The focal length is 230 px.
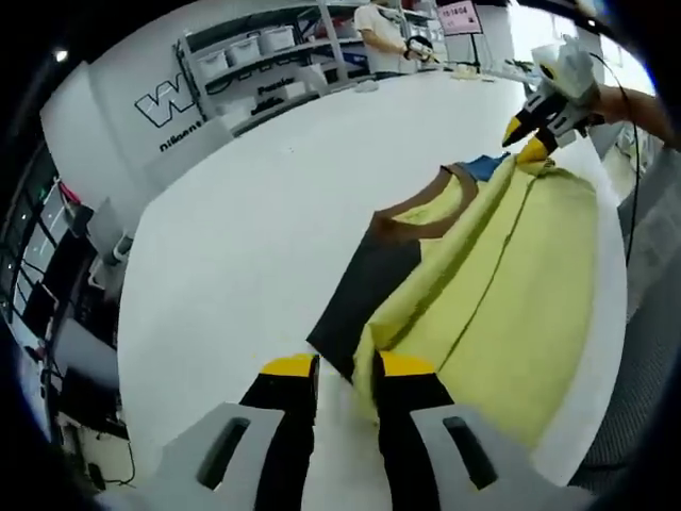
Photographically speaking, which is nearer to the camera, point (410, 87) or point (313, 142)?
point (313, 142)

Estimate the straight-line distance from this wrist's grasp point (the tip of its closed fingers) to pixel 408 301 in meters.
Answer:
0.047

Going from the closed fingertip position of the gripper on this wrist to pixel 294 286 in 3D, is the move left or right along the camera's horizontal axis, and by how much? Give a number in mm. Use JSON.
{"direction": "left", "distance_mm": 41}

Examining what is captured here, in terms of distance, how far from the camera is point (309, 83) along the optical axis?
1.773 metres

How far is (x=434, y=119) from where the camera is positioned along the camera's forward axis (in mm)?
383

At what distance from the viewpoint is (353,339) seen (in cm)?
13.8

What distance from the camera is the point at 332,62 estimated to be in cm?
221.6

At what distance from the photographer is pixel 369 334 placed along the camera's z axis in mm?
122

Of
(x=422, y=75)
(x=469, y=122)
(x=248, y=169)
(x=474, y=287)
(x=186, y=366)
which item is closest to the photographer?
(x=474, y=287)

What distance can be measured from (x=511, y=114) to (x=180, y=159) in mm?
1222

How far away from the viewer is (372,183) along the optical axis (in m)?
0.262

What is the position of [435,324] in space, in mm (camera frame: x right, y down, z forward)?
(56, 43, 128)

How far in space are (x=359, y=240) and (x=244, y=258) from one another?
129 millimetres

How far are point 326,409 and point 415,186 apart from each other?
0.229 metres

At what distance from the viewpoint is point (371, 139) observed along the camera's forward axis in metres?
0.362

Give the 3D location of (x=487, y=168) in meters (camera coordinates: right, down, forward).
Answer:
(0.173, -0.105, 0.220)

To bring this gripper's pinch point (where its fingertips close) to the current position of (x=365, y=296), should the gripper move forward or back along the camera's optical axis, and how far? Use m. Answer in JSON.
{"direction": "forward", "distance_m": 0.033}

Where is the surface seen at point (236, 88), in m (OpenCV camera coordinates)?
(-1.226, -1.873, 1.812)

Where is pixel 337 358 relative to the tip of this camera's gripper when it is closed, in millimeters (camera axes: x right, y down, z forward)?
(-2, 16, 10)

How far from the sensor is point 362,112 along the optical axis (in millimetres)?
529

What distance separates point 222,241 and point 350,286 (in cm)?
20.2

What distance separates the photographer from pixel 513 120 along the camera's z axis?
0.665ft

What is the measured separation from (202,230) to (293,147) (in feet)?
0.860

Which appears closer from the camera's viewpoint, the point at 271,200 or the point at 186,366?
the point at 186,366

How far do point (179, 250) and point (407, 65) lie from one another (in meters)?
1.732

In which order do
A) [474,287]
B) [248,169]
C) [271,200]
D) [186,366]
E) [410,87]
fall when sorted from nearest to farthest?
[474,287], [186,366], [271,200], [248,169], [410,87]

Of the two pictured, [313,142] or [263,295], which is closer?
[263,295]
